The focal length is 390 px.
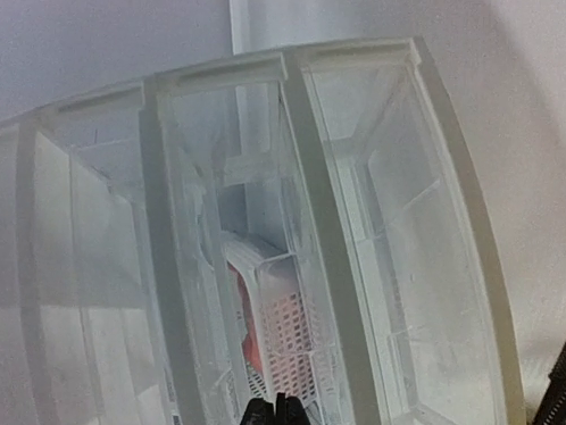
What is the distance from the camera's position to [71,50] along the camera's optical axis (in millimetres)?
541

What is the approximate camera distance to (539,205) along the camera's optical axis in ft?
0.637

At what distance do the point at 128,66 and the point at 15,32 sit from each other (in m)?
0.212

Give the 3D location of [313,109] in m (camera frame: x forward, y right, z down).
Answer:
(0.164, 0.013, -0.044)

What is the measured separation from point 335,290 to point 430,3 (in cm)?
21.3

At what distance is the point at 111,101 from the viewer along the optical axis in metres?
0.168

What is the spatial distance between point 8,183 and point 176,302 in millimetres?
109

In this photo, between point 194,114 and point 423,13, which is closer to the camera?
point 194,114

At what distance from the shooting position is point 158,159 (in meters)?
0.156

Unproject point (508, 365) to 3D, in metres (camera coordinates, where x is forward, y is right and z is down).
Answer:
(0.133, 0.093, 0.062)

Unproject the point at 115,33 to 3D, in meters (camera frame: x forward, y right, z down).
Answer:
(0.562, -0.276, -0.298)

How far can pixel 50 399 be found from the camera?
0.139 m

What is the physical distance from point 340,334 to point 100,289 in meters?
0.161

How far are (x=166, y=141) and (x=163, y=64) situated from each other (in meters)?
0.523

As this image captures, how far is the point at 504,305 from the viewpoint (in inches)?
5.54

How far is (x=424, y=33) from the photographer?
247mm

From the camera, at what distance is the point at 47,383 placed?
0.460 ft

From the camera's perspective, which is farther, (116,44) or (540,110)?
(116,44)

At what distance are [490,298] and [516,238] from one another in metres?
0.096

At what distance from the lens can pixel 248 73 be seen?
172mm

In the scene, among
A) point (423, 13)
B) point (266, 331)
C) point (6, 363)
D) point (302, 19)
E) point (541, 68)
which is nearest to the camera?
point (6, 363)

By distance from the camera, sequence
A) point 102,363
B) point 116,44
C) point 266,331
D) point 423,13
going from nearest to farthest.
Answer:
point 102,363, point 423,13, point 266,331, point 116,44

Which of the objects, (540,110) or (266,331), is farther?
(266,331)
